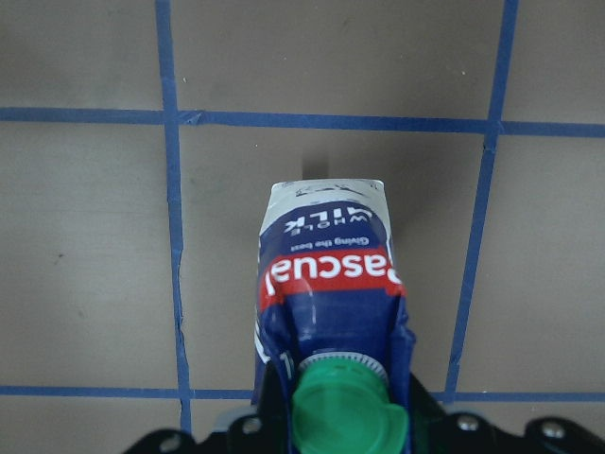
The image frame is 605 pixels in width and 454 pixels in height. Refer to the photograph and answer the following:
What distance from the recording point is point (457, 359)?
0.39 metres

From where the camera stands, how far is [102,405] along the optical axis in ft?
1.29

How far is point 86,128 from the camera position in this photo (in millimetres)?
320

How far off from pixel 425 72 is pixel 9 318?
1.263ft

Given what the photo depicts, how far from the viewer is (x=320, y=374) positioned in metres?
0.13

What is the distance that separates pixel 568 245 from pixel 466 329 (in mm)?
107

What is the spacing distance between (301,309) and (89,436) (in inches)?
14.54

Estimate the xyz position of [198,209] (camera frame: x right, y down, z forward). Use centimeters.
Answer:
(-8.2, -1.4, 34.0)

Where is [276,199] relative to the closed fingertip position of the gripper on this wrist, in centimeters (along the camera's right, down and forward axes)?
(-2.6, -7.2, 6.1)

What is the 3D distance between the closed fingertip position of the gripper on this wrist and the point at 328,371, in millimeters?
35

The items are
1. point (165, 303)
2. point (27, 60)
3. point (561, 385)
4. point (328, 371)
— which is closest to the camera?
point (328, 371)

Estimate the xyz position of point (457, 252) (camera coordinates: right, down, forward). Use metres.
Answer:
(0.123, 0.020, 0.355)

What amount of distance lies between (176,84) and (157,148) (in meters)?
0.05

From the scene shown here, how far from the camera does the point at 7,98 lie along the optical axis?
31.3 centimetres

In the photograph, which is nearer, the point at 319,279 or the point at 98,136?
the point at 319,279

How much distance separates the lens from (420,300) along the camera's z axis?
0.37 m

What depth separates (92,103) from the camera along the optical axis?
12.40 inches

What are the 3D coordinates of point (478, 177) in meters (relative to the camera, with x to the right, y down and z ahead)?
(0.134, -0.038, 0.337)

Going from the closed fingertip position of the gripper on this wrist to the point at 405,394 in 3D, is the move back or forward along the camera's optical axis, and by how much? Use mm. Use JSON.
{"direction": "back", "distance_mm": 25}

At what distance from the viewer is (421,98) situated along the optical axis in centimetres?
31.8

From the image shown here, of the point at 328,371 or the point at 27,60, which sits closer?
the point at 328,371

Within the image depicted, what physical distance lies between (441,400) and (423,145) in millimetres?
233

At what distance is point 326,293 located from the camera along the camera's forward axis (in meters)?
0.14

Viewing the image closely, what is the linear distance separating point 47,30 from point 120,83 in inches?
2.27

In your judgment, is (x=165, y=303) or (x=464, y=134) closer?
(x=464, y=134)

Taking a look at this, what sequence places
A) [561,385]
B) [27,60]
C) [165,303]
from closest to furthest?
[27,60], [165,303], [561,385]

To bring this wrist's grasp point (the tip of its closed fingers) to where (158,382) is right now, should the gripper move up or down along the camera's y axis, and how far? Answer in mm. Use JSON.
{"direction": "down", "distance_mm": 80}
